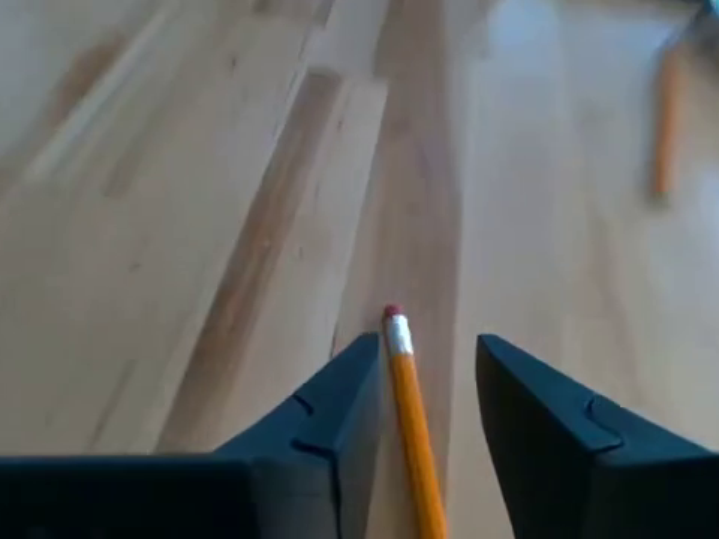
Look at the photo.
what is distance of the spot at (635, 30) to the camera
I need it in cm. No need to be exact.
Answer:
34 cm.
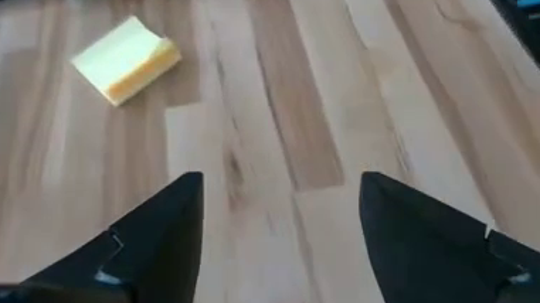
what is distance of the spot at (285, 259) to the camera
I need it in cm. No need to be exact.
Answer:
32 cm.
